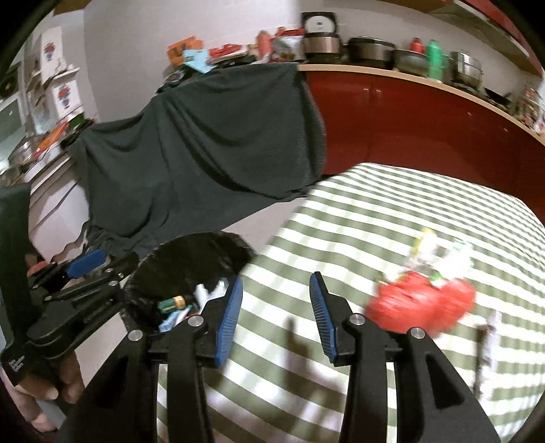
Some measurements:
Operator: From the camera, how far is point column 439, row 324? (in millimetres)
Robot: 95
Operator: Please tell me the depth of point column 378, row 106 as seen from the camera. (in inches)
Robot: 36
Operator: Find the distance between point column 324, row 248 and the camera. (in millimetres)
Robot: 203
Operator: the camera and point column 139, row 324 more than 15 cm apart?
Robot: yep
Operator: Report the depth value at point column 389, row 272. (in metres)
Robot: 0.17
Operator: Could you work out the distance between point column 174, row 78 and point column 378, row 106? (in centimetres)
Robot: 133
